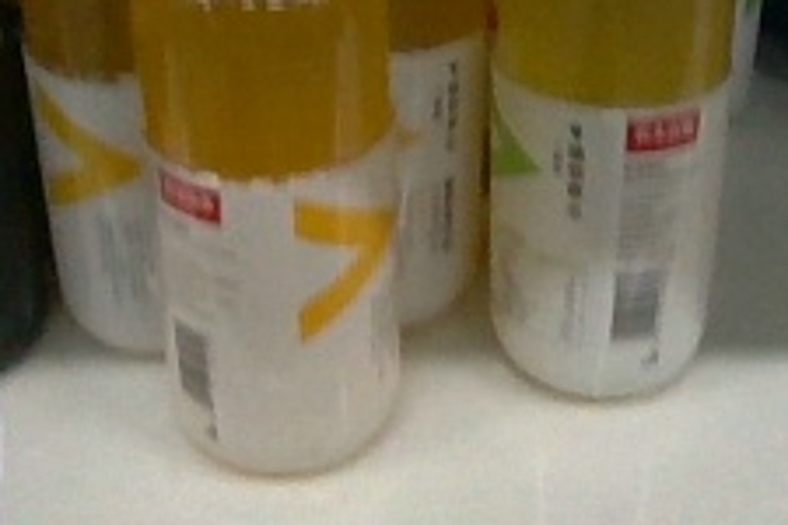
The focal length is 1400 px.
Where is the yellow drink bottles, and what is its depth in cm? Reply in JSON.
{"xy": [278, 124], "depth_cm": 32.7}
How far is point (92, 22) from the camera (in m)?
0.369
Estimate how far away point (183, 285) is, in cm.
35.3
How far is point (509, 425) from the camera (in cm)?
40.5
